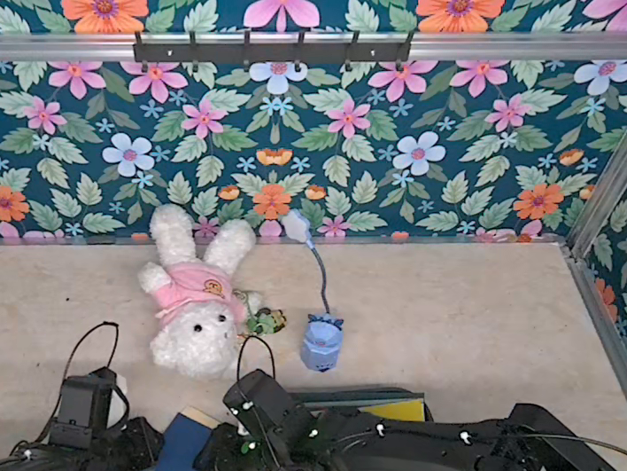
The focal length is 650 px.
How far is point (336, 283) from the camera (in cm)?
115.3
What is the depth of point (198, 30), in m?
0.945
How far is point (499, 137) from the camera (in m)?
1.096
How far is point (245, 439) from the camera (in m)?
0.809
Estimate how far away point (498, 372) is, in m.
1.052
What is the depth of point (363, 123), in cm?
107.3
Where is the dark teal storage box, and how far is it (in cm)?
(352, 401), 92.2 cm
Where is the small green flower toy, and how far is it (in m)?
(270, 322), 1.084 m
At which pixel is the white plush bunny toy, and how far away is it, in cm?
(199, 311), 99.0 cm
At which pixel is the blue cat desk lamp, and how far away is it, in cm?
(322, 338), 98.6 cm
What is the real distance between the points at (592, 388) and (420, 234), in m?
0.405
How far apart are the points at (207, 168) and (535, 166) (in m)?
0.578
